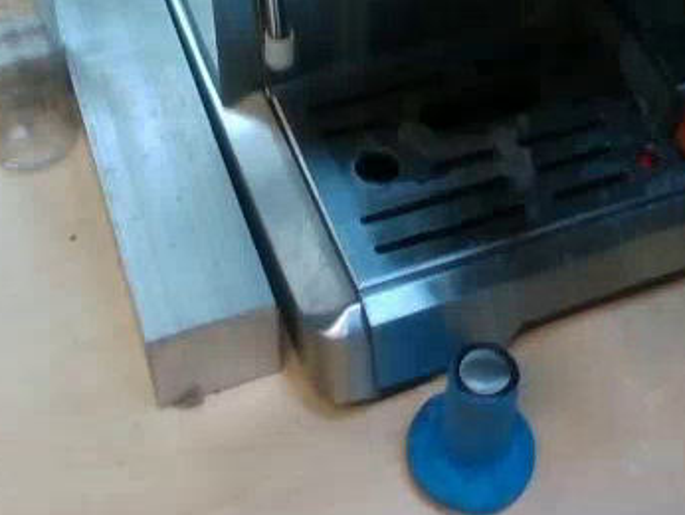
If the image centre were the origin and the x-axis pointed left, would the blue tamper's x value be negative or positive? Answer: Negative
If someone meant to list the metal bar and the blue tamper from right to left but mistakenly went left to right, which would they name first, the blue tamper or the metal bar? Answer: The metal bar
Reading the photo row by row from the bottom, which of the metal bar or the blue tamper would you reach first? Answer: The blue tamper
